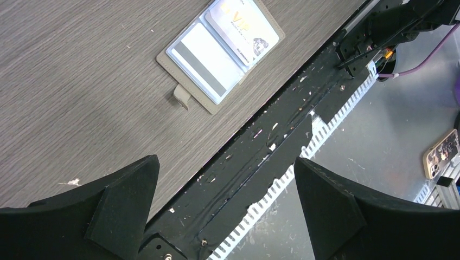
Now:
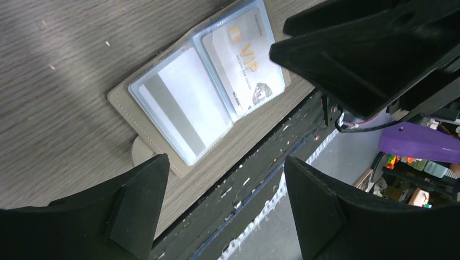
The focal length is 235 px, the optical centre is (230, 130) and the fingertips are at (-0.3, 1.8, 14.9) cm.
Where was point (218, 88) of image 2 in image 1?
[225, 47]
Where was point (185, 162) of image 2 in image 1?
[214, 102]
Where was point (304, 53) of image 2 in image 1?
out of view
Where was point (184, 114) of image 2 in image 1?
[205, 67]
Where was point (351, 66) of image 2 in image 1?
out of view
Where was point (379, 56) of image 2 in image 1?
out of view
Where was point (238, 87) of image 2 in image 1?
[239, 44]
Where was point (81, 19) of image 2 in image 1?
[137, 21]
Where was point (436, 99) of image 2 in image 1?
out of view
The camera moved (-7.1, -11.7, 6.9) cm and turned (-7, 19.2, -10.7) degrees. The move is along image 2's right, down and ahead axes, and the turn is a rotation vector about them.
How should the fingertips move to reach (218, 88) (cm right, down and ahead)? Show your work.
Match in image 1: (225, 47)
Lens distortion: small
Corrected for the turn = (225, 47) rotated by (7, -19.2, 10.7) degrees = (161, 0)
Disparity in y = 0 - 88 = -88 px
Pixels from centre = 0 - 130 = -130 px
Depth = (focal length × move down - pixels from centre × move ahead) / disparity = (235 × (-11.7) - (-130) × 6.9) / (-88) = (-2749.5 - (-897)) / (-88) = -1852.5 / (-88) = 21.1 cm
Right of the camera = (x - centre x) × depth / focal length = (218 - 230) × 21.1 / 235 = -1.1 cm
Down from the camera = (y - centre y) × depth / focal length = (88 - 130) × 21.1 / 235 = -3.8 cm
From the fingertips = (right, down, depth) - fingertips = (-1.1, -3.8, 21.1) - (-0.3, 1.8, 14.9) = (-0.8, -5.6, 6.2) cm
Between the fingers? no
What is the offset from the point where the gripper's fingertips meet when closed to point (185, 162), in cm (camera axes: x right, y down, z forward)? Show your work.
Match in image 1: (214, 102)
Lens distortion: small
Corrected for the turn = (214, 102) rotated by (7, -19.2, 10.7) degrees = (138, 58)
Disparity in y = 58 - 162 = -104 px
Pixels from centre = 58 - 130 = -72 px
Depth = (focal length × move down - pixels from centre × move ahead) / disparity = (235 × (-11.7) - (-72) × 6.9) / (-104) = (-2749.5 - (-496.8)) / (-104) = -2252.7 / (-104) = 21.7 cm
Right of the camera = (x - centre x) × depth / focal length = (185 - 230) × 21.7 / 235 = -4.2 cm
Down from the camera = (y - centre y) × depth / focal length = (162 - 130) × 21.7 / 235 = 3.0 cm
From the fingertips = (right, down, depth) - fingertips = (-4.2, 3.0, 21.7) - (-0.3, 1.8, 14.9) = (-3.9, 1.2, 6.8) cm
Between the fingers? no
